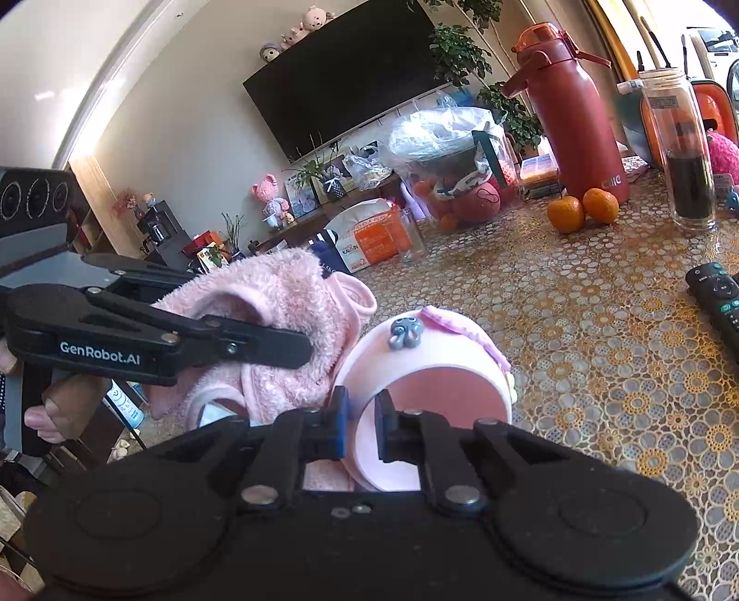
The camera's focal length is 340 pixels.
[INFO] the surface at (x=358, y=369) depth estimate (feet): 0.5
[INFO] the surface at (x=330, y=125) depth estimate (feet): 6.1
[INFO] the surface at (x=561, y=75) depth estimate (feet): 1.0
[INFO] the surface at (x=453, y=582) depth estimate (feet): 0.1
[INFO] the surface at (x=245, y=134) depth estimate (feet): 6.8
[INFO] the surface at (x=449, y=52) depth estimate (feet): 4.2
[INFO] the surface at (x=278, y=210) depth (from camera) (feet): 7.3
